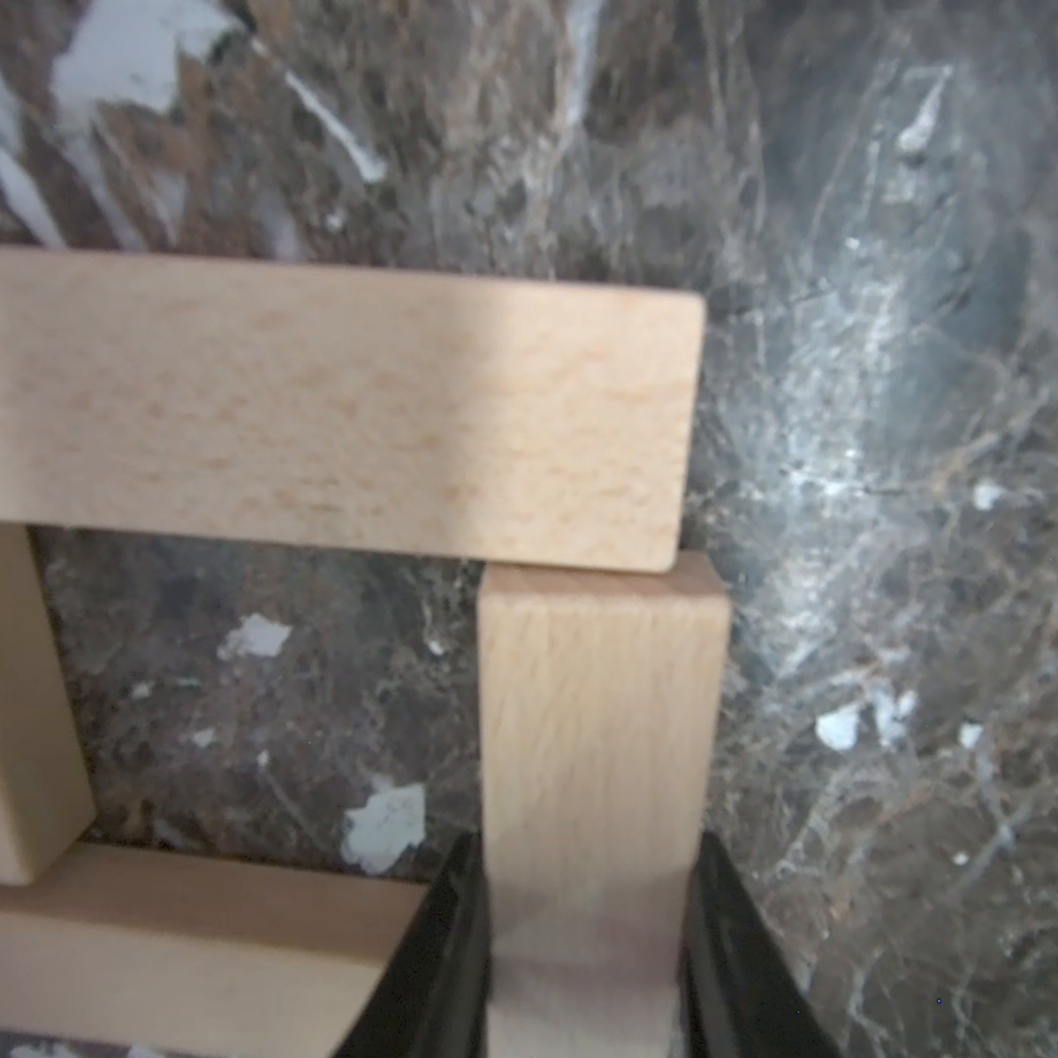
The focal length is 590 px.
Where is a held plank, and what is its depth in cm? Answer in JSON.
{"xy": [603, 718], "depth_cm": 7.2}
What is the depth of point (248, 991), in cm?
10.0
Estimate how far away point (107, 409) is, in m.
0.066
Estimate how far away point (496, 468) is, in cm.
6.7
